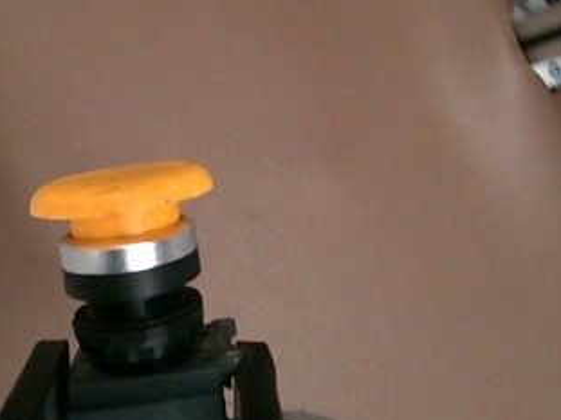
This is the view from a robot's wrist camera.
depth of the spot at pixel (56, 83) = 18.9 inches.
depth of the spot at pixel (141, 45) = 19.5 inches.
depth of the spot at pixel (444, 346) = 22.2 inches.
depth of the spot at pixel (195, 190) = 6.2 inches.
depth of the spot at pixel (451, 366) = 22.2 inches.
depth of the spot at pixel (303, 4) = 20.8 inches.
